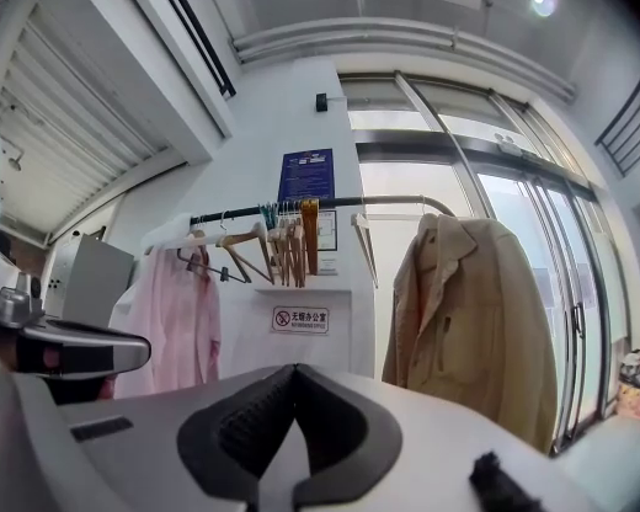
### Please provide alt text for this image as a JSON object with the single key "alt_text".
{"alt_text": "A tan jacket and a pink garment hanging on a clothes rack beside tall glass doors, seen from a gripper-mounted camera."}

### Which object, the no-smoking sign seen at (x=303, y=319) or the rail seen at (x=378, y=201), has more distance to the camera? Tell me briefly.
The no-smoking sign.

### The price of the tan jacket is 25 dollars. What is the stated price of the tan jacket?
The stated price of the tan jacket is 25 dollars.

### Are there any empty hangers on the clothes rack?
Yes, there are several empty hangers on the rack.

### Next: depth of the surface at (x=400, y=186) minus depth of the surface at (x=410, y=296). Tell me briefly.
The surface at (x=400, y=186) is farther by 100.8 centimeters.

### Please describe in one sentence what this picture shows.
The picture shows a wide-angle view, past a gripper in the foreground, of a clothes rack holding garments and hangers in a bright room with white walls and tall glass doors.

